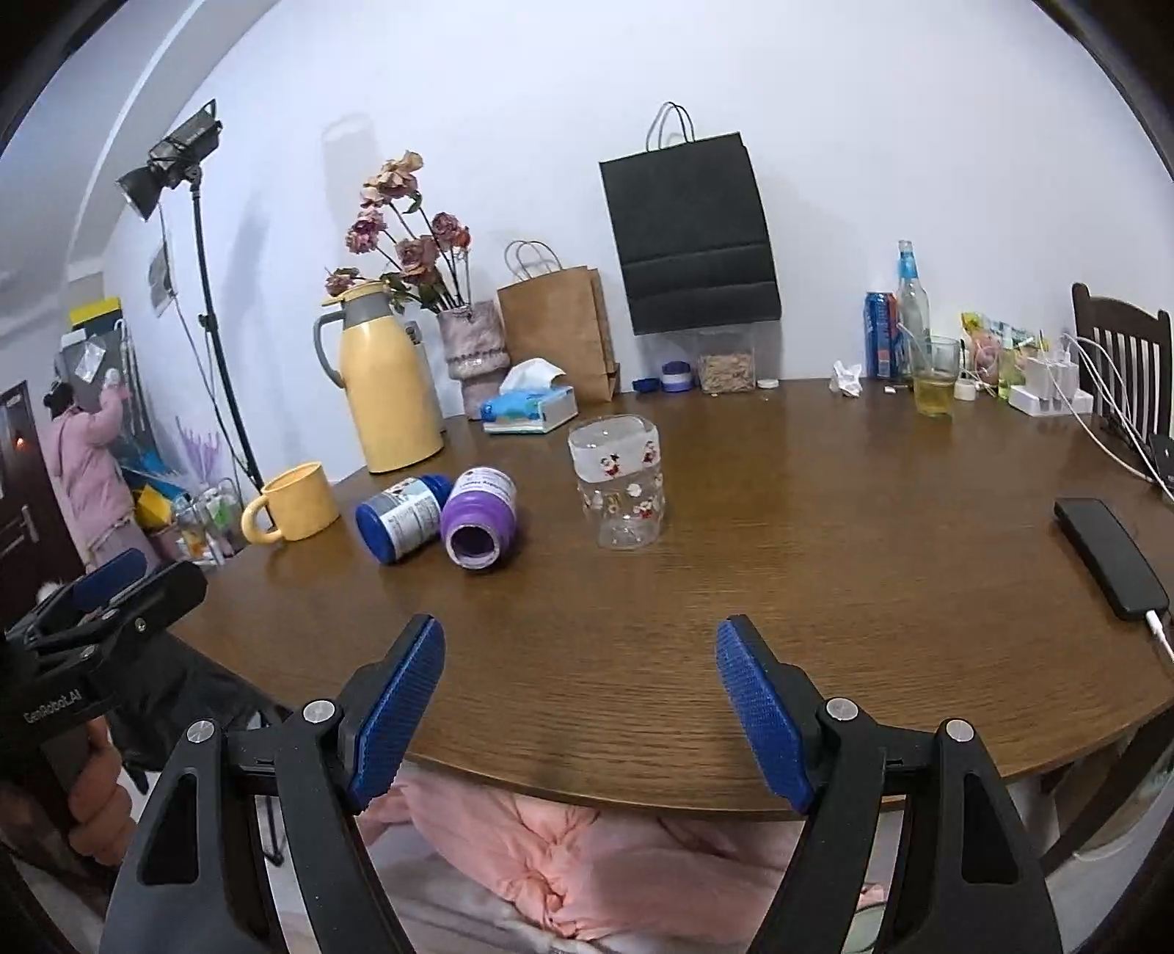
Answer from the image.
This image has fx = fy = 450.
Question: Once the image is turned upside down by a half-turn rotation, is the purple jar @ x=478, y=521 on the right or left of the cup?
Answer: Left.

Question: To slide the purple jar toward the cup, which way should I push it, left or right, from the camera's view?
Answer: Left.

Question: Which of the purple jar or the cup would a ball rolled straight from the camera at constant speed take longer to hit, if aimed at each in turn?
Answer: The cup.

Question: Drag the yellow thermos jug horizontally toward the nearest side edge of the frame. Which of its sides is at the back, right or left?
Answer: Right.

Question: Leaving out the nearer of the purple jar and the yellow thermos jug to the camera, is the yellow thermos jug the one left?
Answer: Yes.

